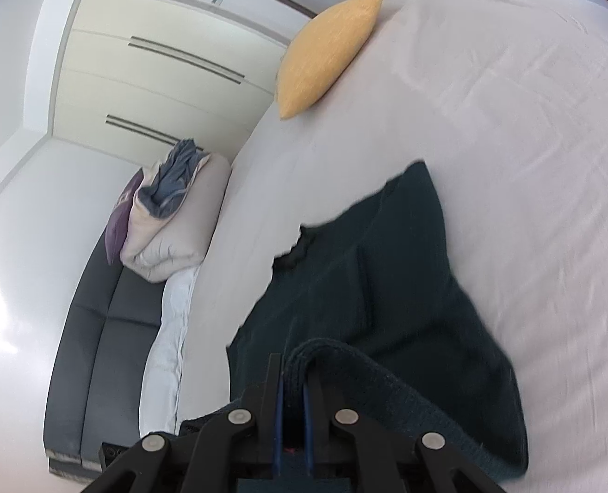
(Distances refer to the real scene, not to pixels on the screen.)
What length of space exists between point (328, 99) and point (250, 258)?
1.494 feet

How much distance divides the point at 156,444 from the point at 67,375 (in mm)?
1789

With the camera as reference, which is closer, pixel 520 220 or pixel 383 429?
pixel 383 429

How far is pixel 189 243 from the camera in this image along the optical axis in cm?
131.0

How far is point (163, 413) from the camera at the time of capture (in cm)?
94.4

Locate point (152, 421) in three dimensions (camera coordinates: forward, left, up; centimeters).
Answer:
(94.1, 66.3, -74.3)

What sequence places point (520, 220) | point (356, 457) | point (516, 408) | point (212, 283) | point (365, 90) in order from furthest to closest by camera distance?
1. point (212, 283)
2. point (365, 90)
3. point (520, 220)
4. point (516, 408)
5. point (356, 457)

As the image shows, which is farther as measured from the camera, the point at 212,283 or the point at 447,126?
the point at 212,283

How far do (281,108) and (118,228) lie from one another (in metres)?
1.136

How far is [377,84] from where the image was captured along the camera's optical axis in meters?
0.456

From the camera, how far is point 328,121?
0.591 meters

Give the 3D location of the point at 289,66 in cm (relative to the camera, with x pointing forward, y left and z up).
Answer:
(66.5, 3.3, 49.5)

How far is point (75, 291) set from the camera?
1.405 m

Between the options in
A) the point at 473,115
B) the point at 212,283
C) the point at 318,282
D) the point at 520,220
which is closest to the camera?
the point at 520,220

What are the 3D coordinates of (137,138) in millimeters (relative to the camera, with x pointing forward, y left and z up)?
(2268, 1566, 1099)

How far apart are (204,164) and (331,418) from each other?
1607 mm

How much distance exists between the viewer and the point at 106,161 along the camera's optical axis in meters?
2.270

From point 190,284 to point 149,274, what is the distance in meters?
0.455

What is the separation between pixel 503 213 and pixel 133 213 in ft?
4.667

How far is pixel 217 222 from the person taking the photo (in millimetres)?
1420

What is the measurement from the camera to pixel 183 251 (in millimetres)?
1316

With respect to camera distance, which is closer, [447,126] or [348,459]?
[348,459]

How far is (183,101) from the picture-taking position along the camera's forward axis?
6.773 ft
